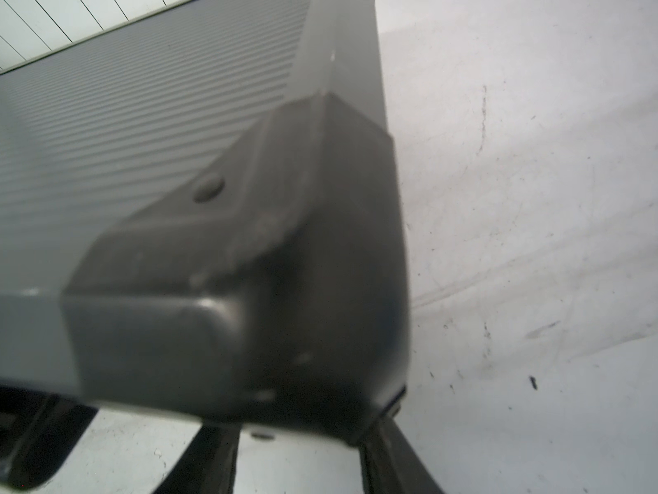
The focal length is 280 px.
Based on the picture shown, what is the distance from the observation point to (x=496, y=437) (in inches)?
5.08

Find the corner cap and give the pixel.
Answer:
(239, 273)

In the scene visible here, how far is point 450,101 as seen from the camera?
0.712 ft

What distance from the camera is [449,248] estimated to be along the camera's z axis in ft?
0.56

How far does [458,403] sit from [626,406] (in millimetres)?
62

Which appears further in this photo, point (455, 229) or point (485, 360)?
point (455, 229)

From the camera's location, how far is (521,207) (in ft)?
0.56

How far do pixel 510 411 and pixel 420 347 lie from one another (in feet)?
0.14

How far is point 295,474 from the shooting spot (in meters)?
0.14

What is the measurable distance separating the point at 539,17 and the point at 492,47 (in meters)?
0.04

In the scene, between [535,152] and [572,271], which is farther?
[535,152]

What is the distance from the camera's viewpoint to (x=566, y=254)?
0.15 meters

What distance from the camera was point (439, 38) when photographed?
253 millimetres

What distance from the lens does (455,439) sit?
13.1 cm

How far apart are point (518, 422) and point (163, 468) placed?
183mm

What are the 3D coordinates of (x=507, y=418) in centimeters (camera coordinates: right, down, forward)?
(7.8, 7.1, 13.1)

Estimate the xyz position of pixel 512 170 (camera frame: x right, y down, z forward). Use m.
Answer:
(0.112, -0.044, 0.182)

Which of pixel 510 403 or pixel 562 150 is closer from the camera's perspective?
pixel 510 403
